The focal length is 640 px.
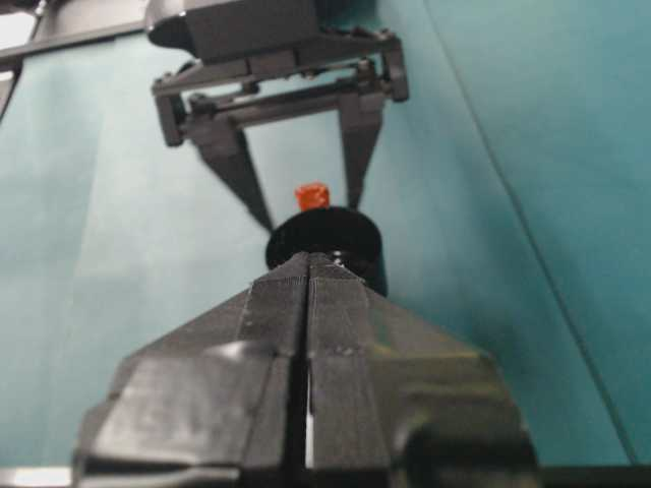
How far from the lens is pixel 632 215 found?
0.445 m

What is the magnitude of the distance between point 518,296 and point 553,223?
7.2cm

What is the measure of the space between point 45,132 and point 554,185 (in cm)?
47.9

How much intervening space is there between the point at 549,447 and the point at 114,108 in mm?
516

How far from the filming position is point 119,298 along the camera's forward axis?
18.09 inches

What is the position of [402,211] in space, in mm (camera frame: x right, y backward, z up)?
(48, -478, 46)

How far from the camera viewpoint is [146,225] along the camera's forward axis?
50.9 centimetres

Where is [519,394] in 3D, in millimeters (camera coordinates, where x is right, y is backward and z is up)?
(105, -367, -70)

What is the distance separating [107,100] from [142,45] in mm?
105

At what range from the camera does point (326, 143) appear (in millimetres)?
545

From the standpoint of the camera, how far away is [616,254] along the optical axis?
424 mm

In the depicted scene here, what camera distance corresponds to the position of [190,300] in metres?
0.449

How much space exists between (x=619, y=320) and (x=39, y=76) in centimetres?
64.3

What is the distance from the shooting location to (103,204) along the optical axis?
21.00 inches

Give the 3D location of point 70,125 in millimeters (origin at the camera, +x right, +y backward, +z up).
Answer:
(-264, -623, 147)

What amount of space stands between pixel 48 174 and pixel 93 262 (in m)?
0.140

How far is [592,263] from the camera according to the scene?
0.422 metres

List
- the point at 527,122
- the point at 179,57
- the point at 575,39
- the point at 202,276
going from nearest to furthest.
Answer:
1. the point at 202,276
2. the point at 527,122
3. the point at 575,39
4. the point at 179,57

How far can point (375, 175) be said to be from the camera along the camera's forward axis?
0.509 m

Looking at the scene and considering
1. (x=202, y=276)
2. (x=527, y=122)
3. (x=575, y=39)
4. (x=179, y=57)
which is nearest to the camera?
(x=202, y=276)

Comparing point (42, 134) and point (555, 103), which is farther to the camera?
point (42, 134)

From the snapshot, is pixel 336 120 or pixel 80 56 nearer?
pixel 336 120

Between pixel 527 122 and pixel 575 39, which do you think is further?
pixel 575 39
